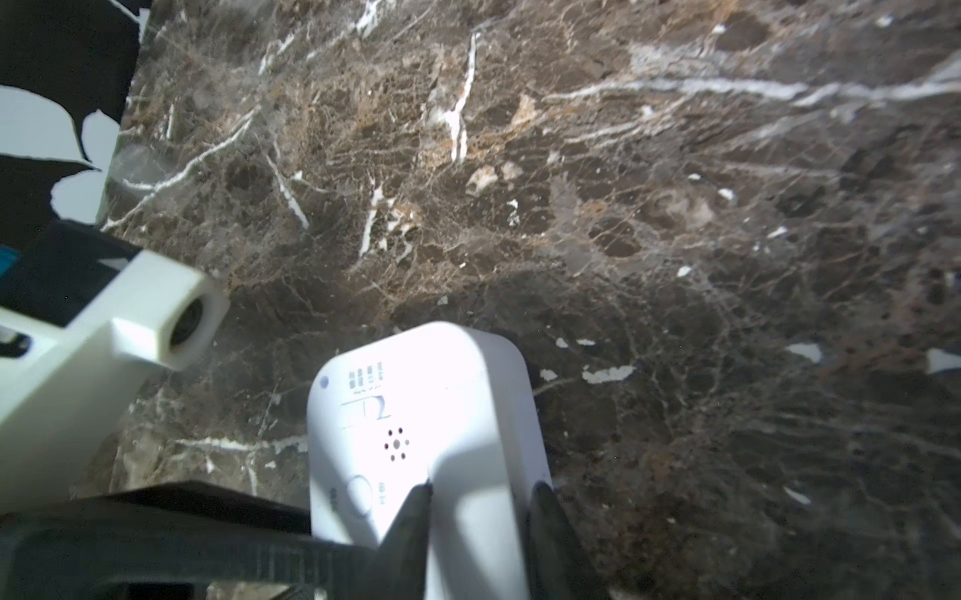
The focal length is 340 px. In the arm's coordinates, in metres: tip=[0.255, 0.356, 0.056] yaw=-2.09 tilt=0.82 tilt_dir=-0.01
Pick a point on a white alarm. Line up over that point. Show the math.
White alarm: pixel (422, 409)
Where the gripper would land: (478, 500)
Gap right in the picture ≈ -0.017 m
Gap up in the picture ≈ 0.024 m
Picture right, in the arm's axes = (cos(yaw), sin(yaw)) = (cos(-2.09), sin(-2.09)) = (-0.496, -0.868)
Picture up, in the arm's axes = (-sin(yaw), cos(yaw)) = (0.868, -0.496)
Move = gap right × picture right + gap up × picture up = -0.017 × (-0.496, -0.868) + 0.024 × (0.868, -0.496) = (0.029, 0.003) m
Target = tip + move = (0.255, 0.356) + (0.029, 0.003) = (0.284, 0.359) m
Distance to move = √(0.029² + 0.003²) = 0.029 m
Already lined up (within 0.02 m)? 0.029 ≥ 0.02, so no
